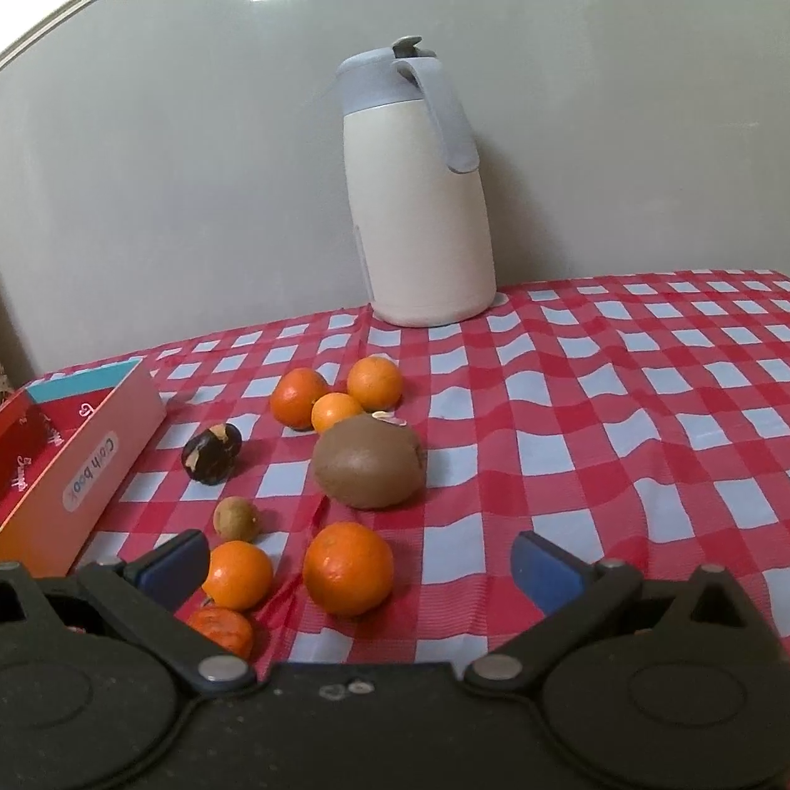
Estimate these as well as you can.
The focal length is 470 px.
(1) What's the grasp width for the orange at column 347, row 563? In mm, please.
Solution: Around 37 mm across.
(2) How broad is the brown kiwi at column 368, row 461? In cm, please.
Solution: Approximately 6 cm.
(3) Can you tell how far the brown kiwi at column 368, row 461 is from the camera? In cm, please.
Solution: The depth is 23 cm.
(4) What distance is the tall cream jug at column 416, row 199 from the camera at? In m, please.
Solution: Close to 0.36 m.
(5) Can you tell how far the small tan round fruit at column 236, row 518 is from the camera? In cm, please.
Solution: Around 23 cm.
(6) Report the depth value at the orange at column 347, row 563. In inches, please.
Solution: Maybe 7 in.
